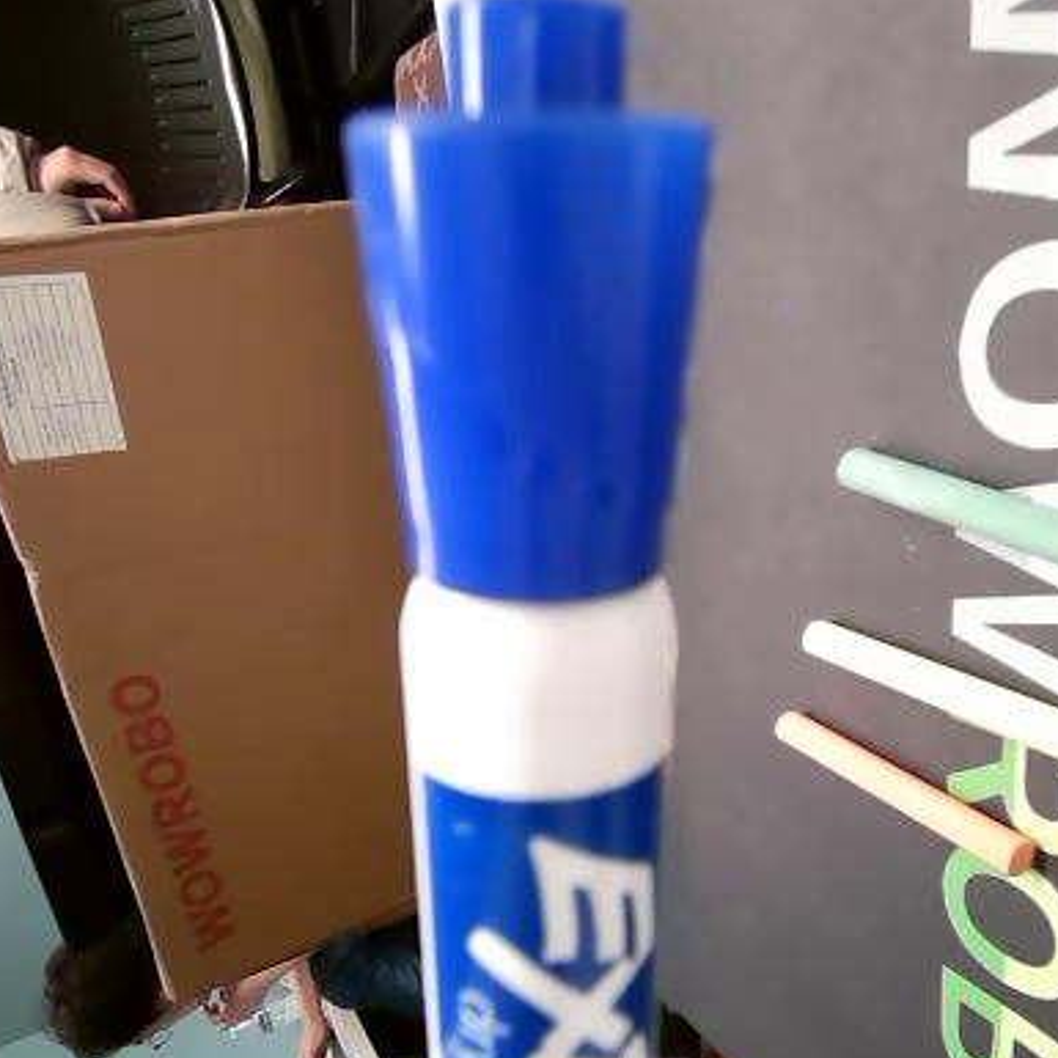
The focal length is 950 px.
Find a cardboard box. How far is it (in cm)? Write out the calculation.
Location: (179, 597)
Opposite edges: (134, 222), (253, 971)
Span in pixels = √((253 − 134)² + (971 − 222)²) = 758 px
Real span ≈ 37.9 cm
Depth = focal length × real span ÷ span in pixels = 950 × 37.9 ÷ 758 = 47.5 cm
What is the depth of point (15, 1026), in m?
2.592
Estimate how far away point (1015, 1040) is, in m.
0.242
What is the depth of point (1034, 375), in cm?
18.7
